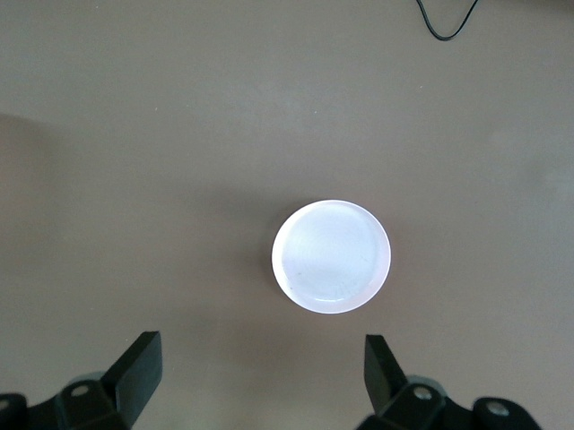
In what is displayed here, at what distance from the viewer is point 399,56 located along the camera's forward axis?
50.8cm

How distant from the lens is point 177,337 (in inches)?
23.22

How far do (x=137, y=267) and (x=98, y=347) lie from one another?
0.166 metres

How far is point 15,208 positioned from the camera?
55.6 centimetres

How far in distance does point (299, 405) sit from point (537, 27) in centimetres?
70.6

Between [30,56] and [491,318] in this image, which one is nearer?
[30,56]

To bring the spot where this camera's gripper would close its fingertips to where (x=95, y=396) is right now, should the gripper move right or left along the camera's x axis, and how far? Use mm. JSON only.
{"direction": "left", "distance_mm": 46}

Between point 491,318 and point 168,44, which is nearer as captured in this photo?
point 168,44

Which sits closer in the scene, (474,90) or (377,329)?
(474,90)

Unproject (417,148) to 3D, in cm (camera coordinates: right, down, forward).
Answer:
(19.7, -10.5, 53.1)

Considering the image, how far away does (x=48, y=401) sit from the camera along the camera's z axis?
0.346ft

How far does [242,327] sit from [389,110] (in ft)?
1.382

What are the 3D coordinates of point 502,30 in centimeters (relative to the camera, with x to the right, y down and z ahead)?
(31.0, -27.1, 49.9)

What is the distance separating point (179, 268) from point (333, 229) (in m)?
0.258

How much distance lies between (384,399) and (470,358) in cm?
57.4

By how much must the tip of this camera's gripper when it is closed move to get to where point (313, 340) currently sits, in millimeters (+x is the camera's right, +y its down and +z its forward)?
(52, 151, 423)

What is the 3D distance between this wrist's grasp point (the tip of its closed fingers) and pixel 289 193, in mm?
394

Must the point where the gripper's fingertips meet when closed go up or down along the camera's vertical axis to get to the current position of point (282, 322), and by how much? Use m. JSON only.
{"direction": "down", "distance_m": 0.118}

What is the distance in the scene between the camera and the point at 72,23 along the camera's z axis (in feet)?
1.663

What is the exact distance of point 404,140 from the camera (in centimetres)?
52.9

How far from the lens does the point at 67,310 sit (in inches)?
23.01

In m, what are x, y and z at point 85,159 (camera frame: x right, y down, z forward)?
(-0.320, -0.090, 0.541)

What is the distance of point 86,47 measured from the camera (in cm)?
51.2

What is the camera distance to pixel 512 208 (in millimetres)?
544

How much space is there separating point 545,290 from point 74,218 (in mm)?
779
